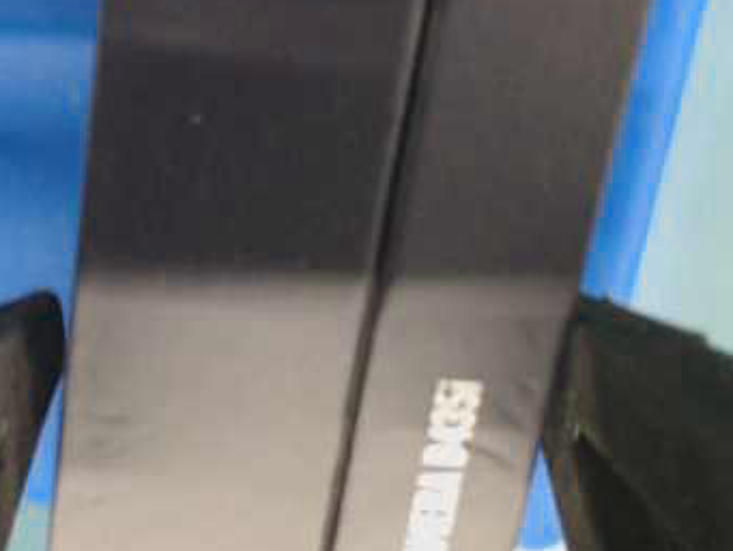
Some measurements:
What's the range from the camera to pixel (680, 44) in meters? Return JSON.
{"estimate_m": 0.223}
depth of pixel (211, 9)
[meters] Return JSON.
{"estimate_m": 0.131}
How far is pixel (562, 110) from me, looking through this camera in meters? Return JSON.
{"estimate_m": 0.137}
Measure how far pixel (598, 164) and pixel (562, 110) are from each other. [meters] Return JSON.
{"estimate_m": 0.007}
